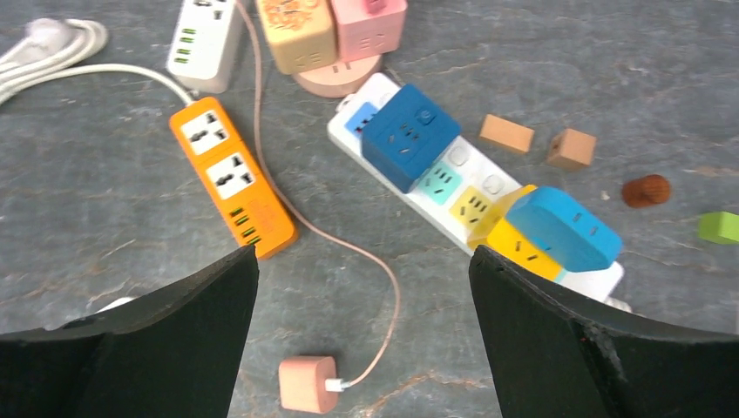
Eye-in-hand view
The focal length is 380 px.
1. Relative to the white power strip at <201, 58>, does the gripper go away from or toward it when sliding slightly left in the camera's view?
Toward
2. Is the white power strip closer to the left or right edge of the photo?
Left
3. Sliding a ruler held flat across the picture from its top edge downward, which of the blue cube plug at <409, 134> or the pink cube at <370, 30> does the ruler reach first?
The pink cube
